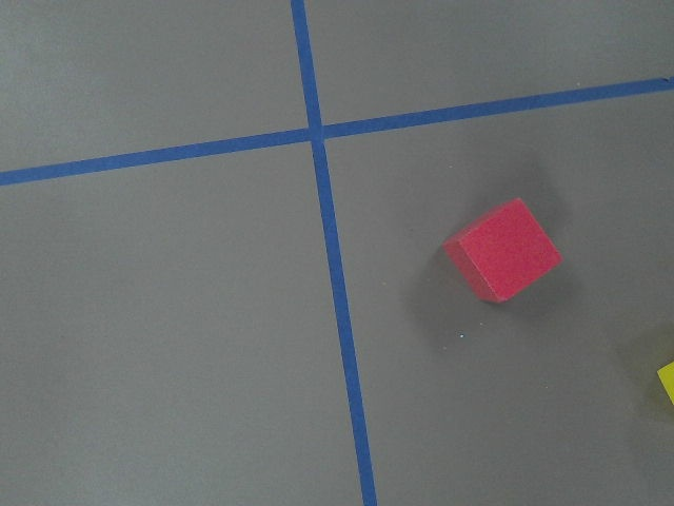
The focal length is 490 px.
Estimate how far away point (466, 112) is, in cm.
36.4
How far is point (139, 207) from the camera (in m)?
0.360
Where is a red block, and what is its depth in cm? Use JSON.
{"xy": [503, 250], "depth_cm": 31.1}
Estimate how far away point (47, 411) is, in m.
0.356
